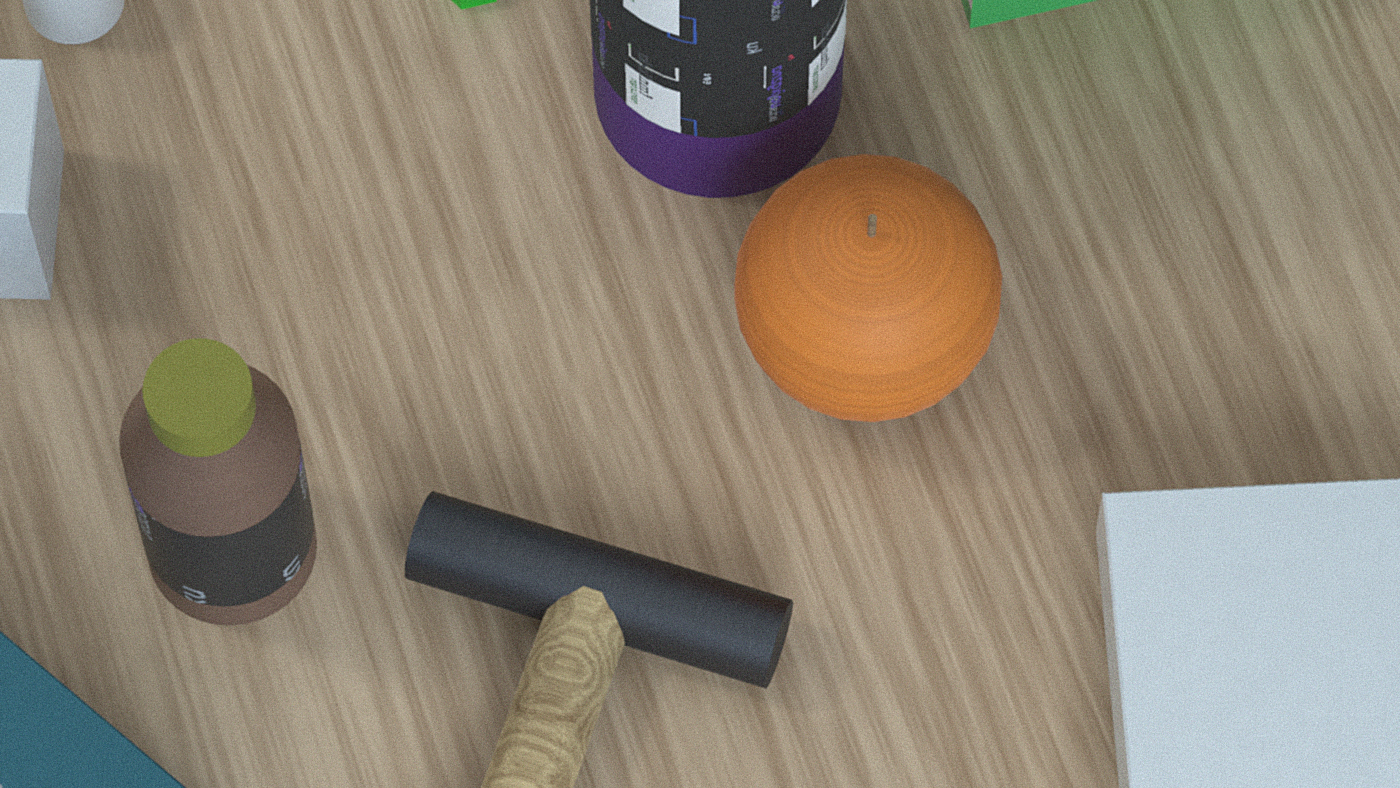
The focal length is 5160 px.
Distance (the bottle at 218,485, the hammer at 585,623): 0.4 ft.
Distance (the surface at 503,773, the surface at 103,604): 0.4 ft.
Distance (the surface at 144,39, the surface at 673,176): 0.6 ft.
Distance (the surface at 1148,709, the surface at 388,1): 1.1 ft.
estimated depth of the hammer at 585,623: 4.9 ft.
